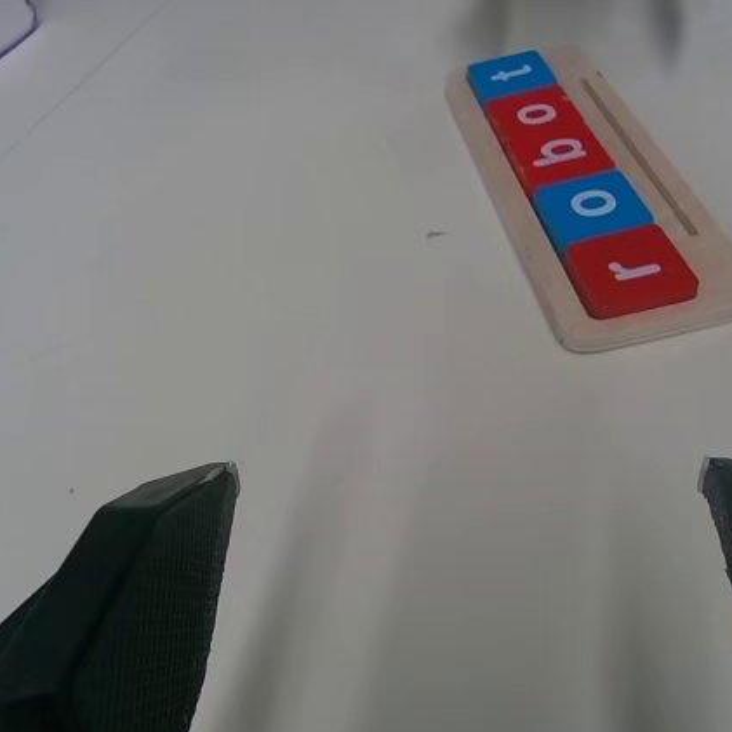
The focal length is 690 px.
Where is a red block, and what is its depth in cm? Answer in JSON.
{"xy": [625, 273], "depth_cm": 19.7}
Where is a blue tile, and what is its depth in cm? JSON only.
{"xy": [600, 204], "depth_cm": 21.7}
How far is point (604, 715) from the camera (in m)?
0.134
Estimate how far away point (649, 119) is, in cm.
24.6
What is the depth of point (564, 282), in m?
0.203
